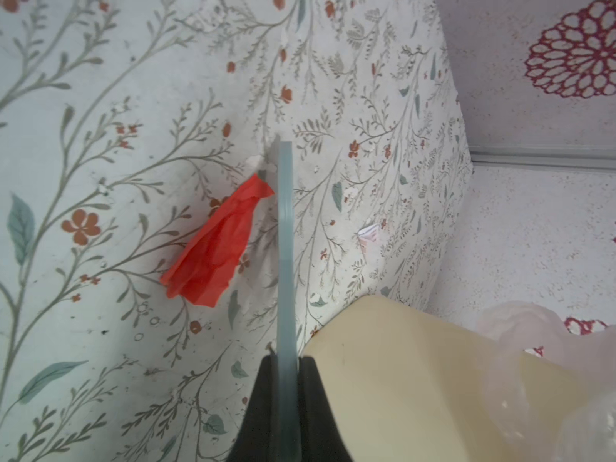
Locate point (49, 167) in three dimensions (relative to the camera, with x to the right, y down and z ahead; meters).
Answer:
(-0.120, -0.028, 0.111)

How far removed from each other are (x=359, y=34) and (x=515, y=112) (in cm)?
48.0

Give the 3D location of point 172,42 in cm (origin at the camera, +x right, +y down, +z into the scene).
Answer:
(-7.5, -9.8, 13.6)

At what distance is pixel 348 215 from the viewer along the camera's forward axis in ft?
0.987

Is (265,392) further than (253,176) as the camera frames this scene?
No

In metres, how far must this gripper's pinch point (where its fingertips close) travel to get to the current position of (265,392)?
0.022

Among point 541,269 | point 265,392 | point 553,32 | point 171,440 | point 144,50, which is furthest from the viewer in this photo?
point 541,269

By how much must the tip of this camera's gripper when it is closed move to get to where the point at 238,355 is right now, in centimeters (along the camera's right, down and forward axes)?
(-5.3, 5.2, 12.7)

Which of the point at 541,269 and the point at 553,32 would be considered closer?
the point at 553,32

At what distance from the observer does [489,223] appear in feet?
2.108

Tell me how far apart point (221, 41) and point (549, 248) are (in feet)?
2.305

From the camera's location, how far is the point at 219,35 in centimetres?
15.3

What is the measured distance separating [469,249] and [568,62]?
1.185 feet

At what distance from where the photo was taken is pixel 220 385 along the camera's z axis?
0.705ft

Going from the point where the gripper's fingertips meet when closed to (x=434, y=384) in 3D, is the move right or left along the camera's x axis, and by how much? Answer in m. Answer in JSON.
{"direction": "right", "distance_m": 0.112}

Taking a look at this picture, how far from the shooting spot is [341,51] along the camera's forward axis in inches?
9.28

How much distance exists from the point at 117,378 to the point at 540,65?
2.192 feet

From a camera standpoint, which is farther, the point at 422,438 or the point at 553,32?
the point at 553,32

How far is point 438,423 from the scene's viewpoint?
20.4 centimetres

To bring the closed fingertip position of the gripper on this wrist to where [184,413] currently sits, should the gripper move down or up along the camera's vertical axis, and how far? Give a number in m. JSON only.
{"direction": "down", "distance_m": 0.082}

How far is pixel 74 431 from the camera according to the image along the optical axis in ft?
0.465

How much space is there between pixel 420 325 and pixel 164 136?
11.29 inches

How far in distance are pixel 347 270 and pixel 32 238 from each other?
28.0 cm

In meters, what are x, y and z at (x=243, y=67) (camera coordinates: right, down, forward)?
(-0.044, -0.103, 0.169)

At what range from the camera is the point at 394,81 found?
312 millimetres

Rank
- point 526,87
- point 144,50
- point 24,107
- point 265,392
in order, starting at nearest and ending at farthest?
point 265,392 < point 24,107 < point 144,50 < point 526,87

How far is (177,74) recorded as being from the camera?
0.463ft
